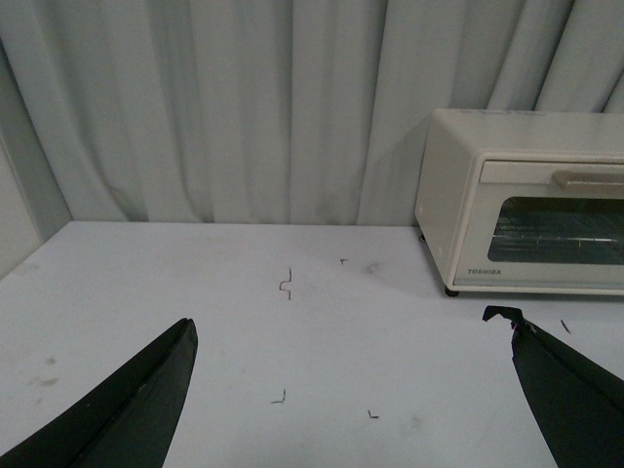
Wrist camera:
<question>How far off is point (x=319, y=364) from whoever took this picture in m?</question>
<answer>0.420 metres</answer>
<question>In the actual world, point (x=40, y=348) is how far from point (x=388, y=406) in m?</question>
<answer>0.382 metres</answer>
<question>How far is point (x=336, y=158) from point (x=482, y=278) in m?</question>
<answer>0.265 metres</answer>
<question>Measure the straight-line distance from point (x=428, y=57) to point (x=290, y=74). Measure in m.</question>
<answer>0.183 metres</answer>
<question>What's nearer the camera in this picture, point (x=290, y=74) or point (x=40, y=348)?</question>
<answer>point (x=40, y=348)</answer>
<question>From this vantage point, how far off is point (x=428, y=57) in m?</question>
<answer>0.507 metres</answer>
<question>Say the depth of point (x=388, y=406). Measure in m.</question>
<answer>0.378 metres</answer>
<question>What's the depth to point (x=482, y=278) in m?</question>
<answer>0.480 metres</answer>
